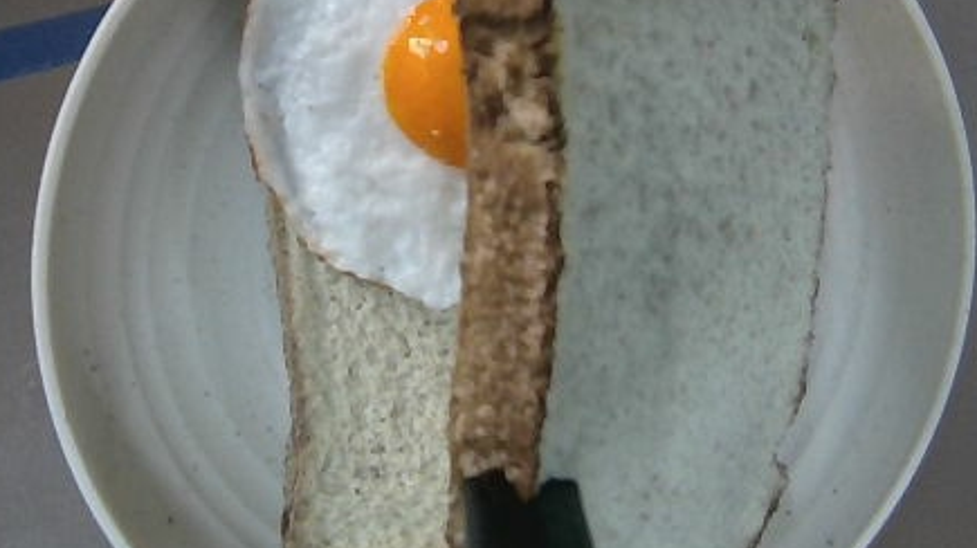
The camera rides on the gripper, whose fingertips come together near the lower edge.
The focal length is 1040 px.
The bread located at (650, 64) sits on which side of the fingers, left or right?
right
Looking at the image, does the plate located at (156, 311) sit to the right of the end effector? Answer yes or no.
no
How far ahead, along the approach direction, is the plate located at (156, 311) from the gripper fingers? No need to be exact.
5 cm
